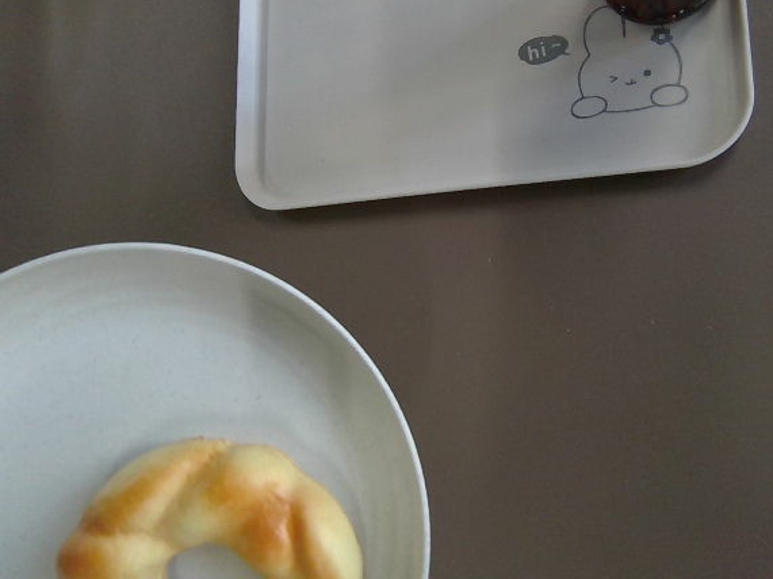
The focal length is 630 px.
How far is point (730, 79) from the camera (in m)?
0.314
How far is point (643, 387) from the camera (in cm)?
31.6
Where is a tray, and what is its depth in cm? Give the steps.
Location: (416, 61)
Endpoints: (238, 69), (750, 69)
Span in the image = 750 − 238 = 512 px
Actual span ≈ 30.7 cm
Depth = focal length × actual span / span in the image = 630 × 30.7 / 512 = 37.8 cm
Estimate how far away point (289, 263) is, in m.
0.399
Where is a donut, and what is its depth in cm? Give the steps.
Location: (194, 491)
Endpoints: (87, 508), (341, 508)
Span in the image = 341 − 87 = 254 px
Actual span ≈ 8.0 cm
Depth = focal length × actual span / span in the image = 630 × 8.0 / 254 = 19.8 cm
